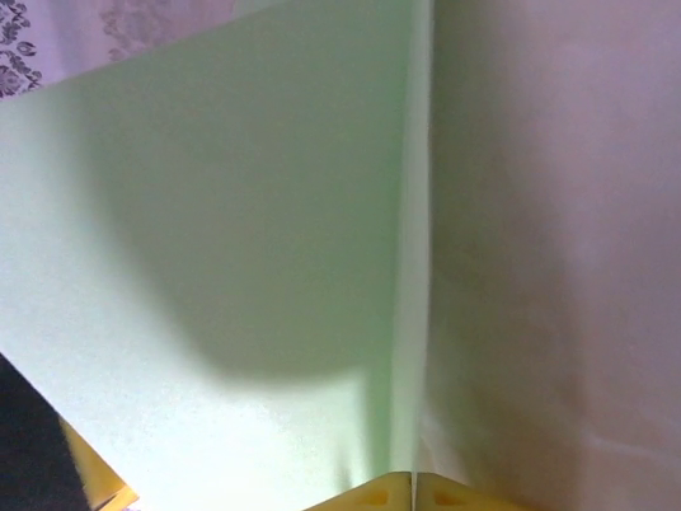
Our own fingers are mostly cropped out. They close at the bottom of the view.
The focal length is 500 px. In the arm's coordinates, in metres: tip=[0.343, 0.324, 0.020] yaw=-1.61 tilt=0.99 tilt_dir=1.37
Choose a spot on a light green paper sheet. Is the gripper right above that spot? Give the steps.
Light green paper sheet: pixel (216, 200)
Spot straight below the gripper: (446, 482)
Gap right in the image ~ -0.049 m
Gap up in the image ~ 0.051 m
Image right, in the arm's axes = (cos(yaw), sin(yaw)) = (cos(-1.61), sin(-1.61)) = (-0.039, -0.999)
Image up, in the arm's axes = (-sin(yaw), cos(yaw)) = (0.999, -0.039)
Move = gap right * image right + gap up * image up = -0.049 * (-0.039, -0.999) + 0.051 * (0.999, -0.039) = (0.053, 0.047) m
New position = tip + move = (0.343, 0.324) + (0.053, 0.047) = (0.396, 0.371) m
Length of the move = sqrt(0.053**2 + 0.047**2) = 0.071 m
Lined up (within 0.02 m)? 0.071 >= 0.02, so no
